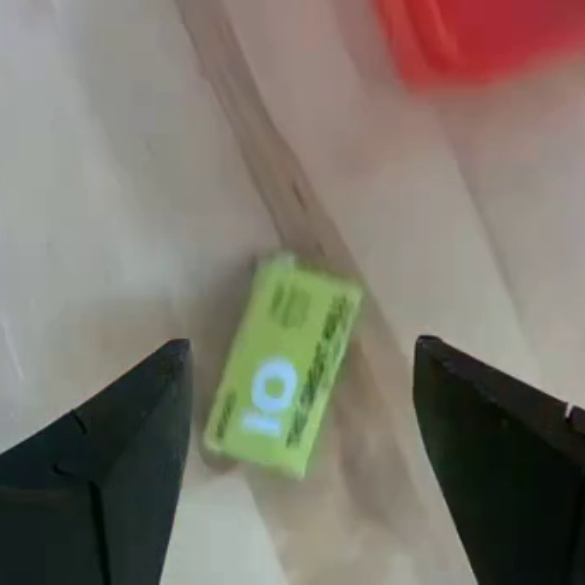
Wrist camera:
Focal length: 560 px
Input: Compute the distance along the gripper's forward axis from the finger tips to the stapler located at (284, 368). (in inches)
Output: 1.0
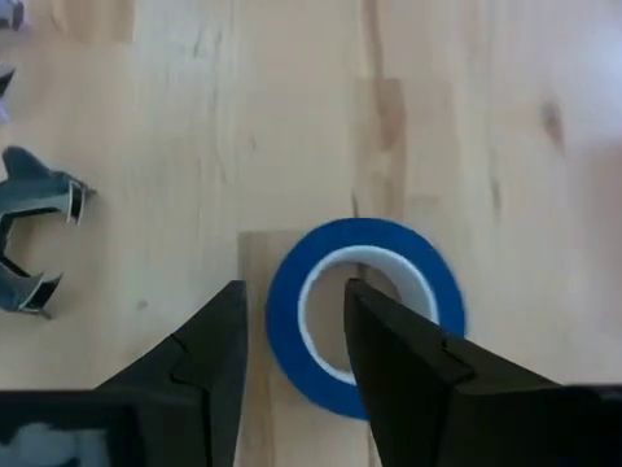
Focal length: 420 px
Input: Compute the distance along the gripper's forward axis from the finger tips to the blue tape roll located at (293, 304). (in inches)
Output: 0.8
